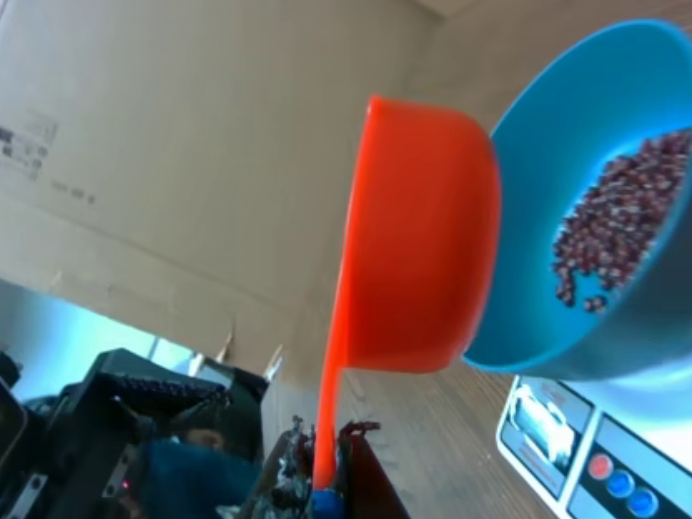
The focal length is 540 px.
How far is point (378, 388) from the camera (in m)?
0.582
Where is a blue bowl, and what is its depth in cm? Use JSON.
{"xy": [629, 88], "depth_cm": 26.8}
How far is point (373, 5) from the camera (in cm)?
94.3
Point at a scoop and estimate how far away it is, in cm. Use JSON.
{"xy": [426, 192], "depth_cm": 9.7}
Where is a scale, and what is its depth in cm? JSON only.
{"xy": [651, 453], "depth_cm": 23.8}
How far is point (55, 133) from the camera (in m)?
0.935
